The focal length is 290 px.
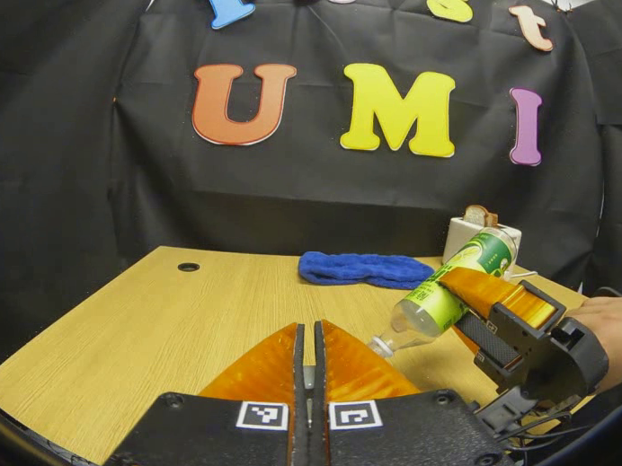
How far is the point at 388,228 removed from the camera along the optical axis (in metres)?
0.764

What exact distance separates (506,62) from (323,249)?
3.077ft

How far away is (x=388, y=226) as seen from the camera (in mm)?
762

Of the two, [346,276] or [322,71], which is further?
[322,71]

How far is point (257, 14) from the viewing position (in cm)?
66.0

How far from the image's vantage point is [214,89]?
27.69 inches

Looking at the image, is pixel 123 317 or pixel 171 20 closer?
pixel 123 317

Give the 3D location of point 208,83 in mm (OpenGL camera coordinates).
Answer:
(-302, 493, -700)

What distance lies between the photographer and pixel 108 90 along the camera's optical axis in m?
0.604

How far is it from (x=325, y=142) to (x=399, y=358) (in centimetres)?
61.0

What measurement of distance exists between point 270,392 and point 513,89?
1030 millimetres

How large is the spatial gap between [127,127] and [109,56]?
0.944 feet

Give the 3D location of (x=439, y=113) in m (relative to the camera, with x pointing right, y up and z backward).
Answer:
(0.369, 0.377, -0.693)

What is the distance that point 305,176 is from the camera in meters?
0.740

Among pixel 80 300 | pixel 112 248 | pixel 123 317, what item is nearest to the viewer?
pixel 123 317

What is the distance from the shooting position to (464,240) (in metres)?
0.658

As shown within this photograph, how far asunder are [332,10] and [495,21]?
617 mm

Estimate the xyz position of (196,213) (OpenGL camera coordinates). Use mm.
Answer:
(-322, 59, -760)

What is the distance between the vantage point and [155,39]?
637 millimetres

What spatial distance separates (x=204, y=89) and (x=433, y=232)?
0.819m

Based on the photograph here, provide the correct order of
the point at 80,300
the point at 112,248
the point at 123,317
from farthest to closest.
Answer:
the point at 112,248 → the point at 80,300 → the point at 123,317

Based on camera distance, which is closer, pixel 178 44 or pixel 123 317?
pixel 123 317

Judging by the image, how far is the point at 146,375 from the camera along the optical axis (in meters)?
0.266
